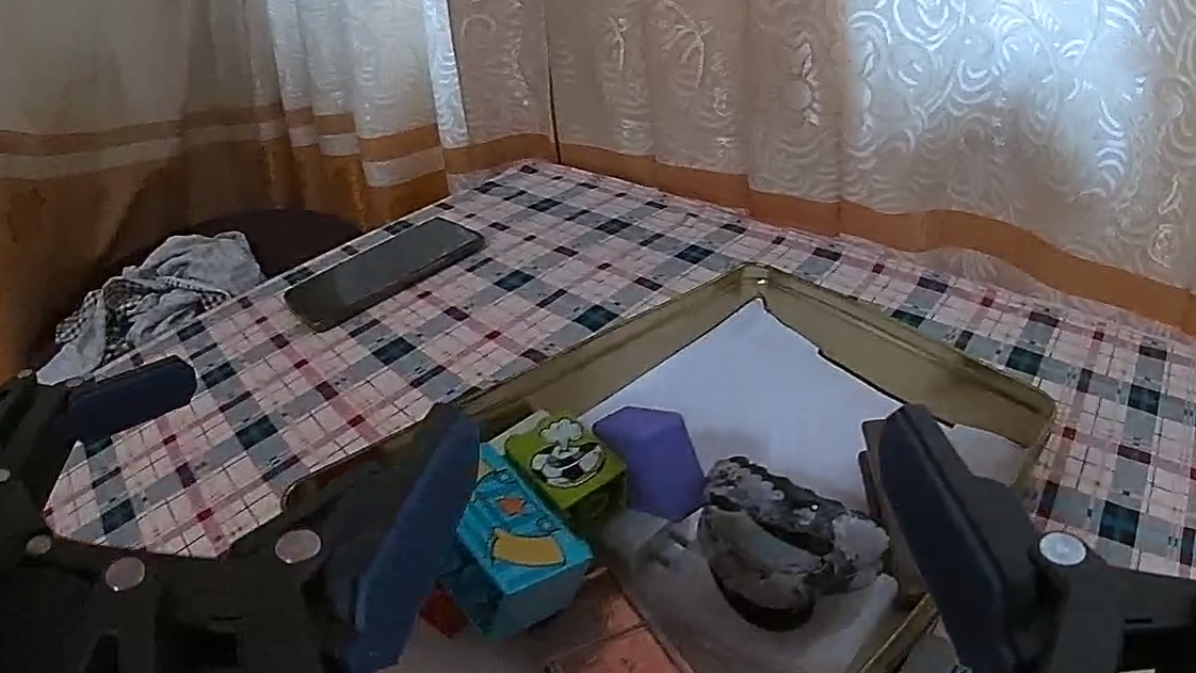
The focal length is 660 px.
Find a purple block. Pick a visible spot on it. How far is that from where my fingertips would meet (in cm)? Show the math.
Where the fingertips would meet: pixel (681, 419), depth ≈ 12.9 cm
Purple block: pixel (665, 479), depth ≈ 22.9 cm
Ahead = object depth - fingertip depth = 22.9 - 12.9 = 10.0 cm
Right of the fingertips ≈ -0.5 cm
Down from the fingertips ≈ 5.1 cm
Distance = √(ahead² + right² + down²) = √(10.0² + (-0.5)² + 5.1²) = 11.2 cm
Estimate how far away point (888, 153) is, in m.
0.453
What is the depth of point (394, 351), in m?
0.392
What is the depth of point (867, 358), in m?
0.343
